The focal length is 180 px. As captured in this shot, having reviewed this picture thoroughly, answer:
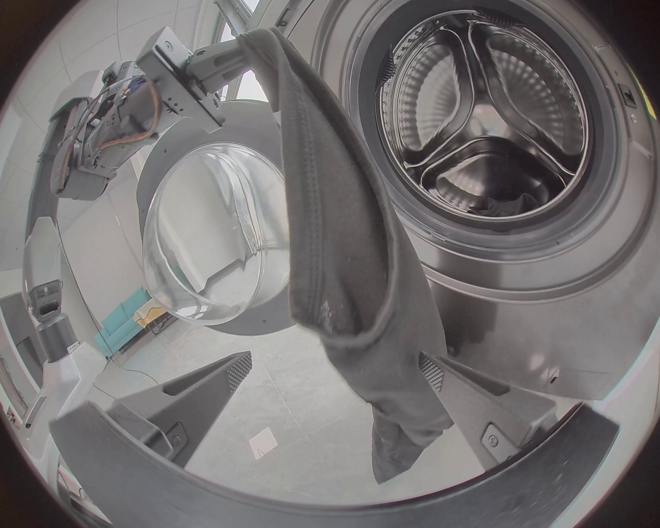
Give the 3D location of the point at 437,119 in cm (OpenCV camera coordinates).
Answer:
(26.1, -35.4, 32.0)

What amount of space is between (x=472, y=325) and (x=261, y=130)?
453 millimetres

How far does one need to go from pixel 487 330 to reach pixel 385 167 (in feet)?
1.003

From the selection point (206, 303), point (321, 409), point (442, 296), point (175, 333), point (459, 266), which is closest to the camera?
point (459, 266)

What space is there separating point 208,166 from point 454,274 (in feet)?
1.355

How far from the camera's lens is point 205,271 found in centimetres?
29.3

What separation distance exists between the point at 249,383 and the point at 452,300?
69.2cm

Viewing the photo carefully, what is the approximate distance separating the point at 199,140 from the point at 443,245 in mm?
413

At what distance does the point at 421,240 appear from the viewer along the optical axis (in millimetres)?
248

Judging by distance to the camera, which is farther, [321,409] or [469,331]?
[321,409]

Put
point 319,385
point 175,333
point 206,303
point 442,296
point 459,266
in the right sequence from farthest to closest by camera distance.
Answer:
1. point 175,333
2. point 319,385
3. point 206,303
4. point 442,296
5. point 459,266

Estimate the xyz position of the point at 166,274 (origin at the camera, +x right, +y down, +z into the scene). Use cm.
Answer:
(-33.6, 2.2, 28.6)

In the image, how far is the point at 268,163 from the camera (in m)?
0.236

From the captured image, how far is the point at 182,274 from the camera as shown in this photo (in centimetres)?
29.3

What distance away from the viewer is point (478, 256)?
0.189 meters

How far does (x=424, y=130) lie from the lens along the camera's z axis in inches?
14.40

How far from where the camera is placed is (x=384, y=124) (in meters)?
0.246

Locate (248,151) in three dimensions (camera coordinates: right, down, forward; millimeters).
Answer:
(-124, -171, 229)

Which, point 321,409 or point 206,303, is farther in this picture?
point 321,409

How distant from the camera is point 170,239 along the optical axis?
0.266 metres

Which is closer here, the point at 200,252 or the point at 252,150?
the point at 252,150

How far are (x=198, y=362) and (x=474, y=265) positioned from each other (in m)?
1.223

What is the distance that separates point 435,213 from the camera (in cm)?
24.7
